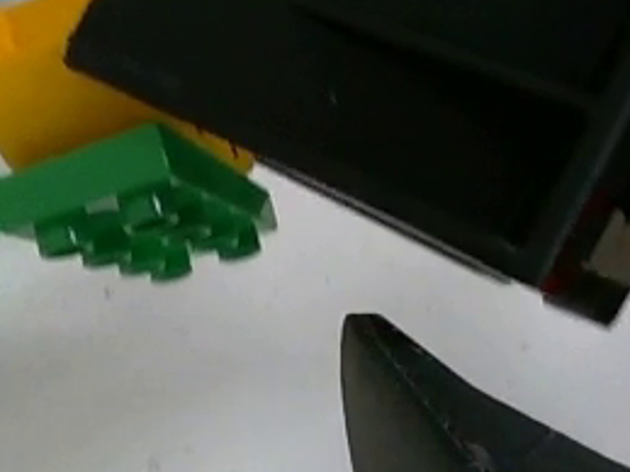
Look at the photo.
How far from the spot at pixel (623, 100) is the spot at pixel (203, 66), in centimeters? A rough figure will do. 6
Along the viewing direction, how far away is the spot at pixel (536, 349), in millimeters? 492
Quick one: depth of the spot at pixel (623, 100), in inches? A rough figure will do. 5
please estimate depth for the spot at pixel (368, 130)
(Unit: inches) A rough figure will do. 6
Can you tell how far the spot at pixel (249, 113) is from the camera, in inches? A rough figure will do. 6
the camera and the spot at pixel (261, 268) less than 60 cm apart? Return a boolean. True
